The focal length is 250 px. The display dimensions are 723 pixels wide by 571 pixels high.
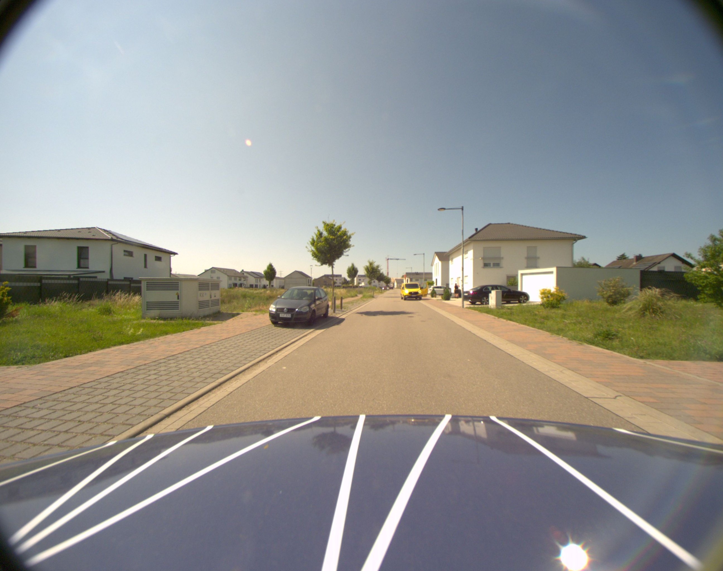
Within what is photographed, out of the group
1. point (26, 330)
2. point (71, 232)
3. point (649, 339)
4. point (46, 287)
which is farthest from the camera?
point (71, 232)

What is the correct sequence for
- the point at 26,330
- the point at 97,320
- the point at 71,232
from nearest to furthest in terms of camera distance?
the point at 26,330 → the point at 97,320 → the point at 71,232

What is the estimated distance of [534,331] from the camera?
8.29 m

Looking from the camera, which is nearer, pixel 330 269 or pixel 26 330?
pixel 26 330

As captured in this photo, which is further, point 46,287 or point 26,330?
point 46,287

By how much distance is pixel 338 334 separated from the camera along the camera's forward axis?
879 cm

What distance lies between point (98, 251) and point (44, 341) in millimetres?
26765

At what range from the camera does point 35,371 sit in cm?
469

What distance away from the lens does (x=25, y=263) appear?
80.8 ft

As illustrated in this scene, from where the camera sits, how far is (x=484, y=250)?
24.5 m

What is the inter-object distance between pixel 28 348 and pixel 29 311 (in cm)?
638

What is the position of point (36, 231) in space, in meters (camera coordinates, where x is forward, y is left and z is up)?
(25.79, 33.13, 5.74)

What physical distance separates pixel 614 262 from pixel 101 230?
101 meters

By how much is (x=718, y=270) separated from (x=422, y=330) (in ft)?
59.9

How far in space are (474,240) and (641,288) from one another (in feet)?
39.5

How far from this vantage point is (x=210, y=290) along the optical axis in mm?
12114

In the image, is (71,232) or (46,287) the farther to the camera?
(71,232)

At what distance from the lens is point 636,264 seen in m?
57.2

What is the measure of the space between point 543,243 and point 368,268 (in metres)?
23.2

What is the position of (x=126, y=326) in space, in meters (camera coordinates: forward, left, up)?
(8.96, 8.34, -1.34)

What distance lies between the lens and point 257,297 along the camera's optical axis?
36.5 meters

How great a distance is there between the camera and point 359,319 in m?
12.7

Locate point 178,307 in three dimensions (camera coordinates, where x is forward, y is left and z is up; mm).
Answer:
(10387, 7546, -805)
